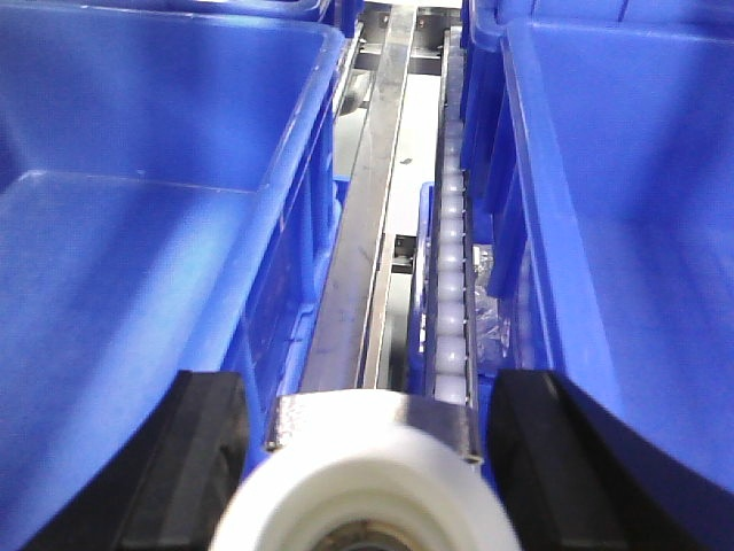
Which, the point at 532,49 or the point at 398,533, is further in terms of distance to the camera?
the point at 532,49

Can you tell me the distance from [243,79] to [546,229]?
0.988 feet

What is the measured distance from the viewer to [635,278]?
0.491 m

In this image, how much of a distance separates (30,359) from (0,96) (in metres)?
0.247

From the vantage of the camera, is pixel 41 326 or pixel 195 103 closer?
pixel 41 326

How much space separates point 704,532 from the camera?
0.064 metres

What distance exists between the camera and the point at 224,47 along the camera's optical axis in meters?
0.448

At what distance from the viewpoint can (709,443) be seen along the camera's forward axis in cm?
38.9

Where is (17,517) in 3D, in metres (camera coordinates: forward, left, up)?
(0.322, 0.197, -0.146)

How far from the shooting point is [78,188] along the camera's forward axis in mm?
525

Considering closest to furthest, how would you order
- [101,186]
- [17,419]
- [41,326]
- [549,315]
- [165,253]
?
[549,315] < [17,419] < [41,326] < [165,253] < [101,186]

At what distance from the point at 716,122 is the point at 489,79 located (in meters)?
0.192

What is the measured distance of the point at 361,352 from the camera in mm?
403

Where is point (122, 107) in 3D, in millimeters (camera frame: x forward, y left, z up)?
(493, 211, 130)

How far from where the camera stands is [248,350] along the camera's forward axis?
251 mm

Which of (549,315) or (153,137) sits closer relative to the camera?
(549,315)

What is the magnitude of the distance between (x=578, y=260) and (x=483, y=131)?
0.279 m

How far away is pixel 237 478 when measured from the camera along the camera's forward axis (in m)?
0.102

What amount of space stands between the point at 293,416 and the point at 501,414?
1.51 inches

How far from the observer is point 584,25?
1.460 ft

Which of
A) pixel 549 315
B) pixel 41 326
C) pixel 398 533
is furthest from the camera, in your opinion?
pixel 41 326

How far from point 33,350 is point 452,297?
31.5 centimetres

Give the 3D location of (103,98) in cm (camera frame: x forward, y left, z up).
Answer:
(48.9, 22.5, 13.7)
